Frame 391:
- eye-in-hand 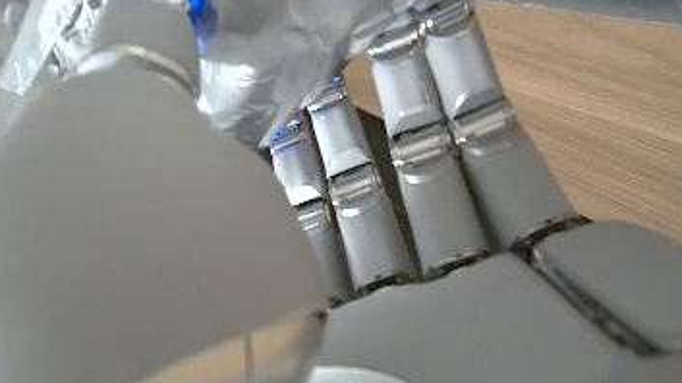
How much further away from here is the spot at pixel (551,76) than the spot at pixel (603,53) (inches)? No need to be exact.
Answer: 2 inches
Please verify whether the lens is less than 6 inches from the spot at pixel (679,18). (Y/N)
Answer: N
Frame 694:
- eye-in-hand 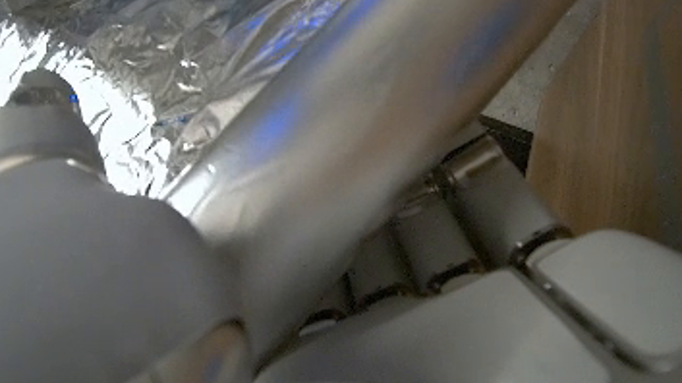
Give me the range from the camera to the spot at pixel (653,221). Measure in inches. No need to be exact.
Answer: 12 inches
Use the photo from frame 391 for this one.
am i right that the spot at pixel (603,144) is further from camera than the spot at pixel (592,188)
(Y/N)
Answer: N
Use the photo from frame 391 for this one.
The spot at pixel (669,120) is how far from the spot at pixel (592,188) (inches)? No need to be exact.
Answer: 5 inches
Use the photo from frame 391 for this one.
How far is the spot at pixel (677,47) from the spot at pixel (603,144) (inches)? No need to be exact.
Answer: 4 inches
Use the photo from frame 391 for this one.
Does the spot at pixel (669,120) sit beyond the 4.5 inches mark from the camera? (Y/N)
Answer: Y
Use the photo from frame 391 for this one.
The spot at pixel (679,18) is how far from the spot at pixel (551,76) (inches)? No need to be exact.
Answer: 4 inches
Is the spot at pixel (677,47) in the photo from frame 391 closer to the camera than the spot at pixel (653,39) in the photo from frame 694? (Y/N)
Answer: Y
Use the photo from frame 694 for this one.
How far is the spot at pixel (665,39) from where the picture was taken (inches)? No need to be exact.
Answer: 16 inches
